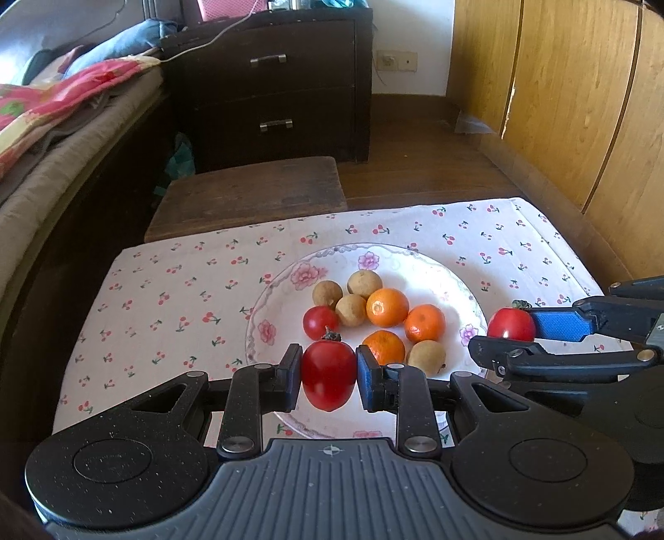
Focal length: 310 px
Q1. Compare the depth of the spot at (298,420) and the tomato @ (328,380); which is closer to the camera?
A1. the tomato @ (328,380)

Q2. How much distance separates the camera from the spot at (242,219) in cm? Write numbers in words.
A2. thirty-seven centimetres

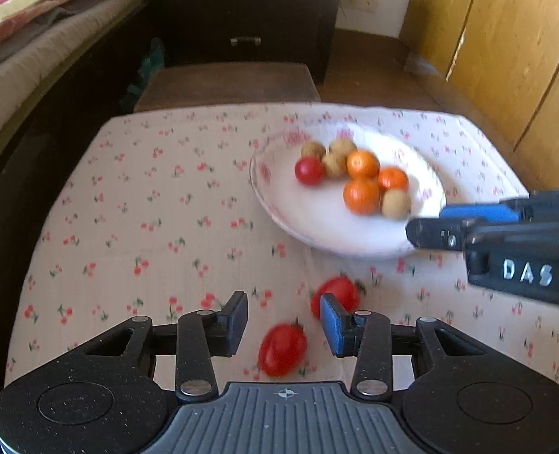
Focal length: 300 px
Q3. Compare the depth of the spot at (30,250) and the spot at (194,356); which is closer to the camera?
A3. the spot at (194,356)

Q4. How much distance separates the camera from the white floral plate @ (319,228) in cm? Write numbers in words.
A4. twenty-five centimetres

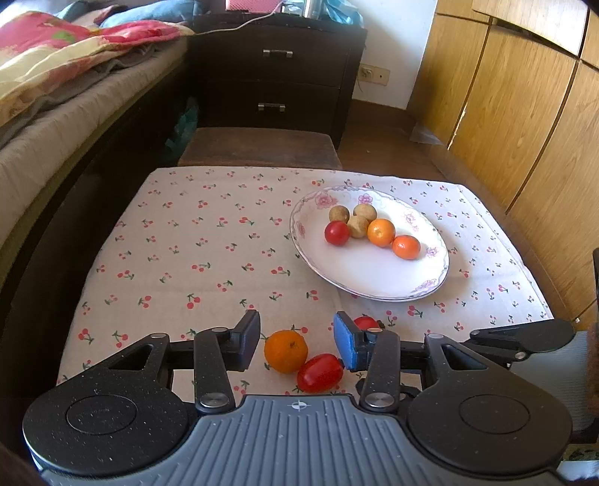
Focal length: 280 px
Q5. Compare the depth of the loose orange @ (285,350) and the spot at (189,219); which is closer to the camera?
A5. the loose orange @ (285,350)

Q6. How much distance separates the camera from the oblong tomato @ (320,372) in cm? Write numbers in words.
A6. nineteen centimetres

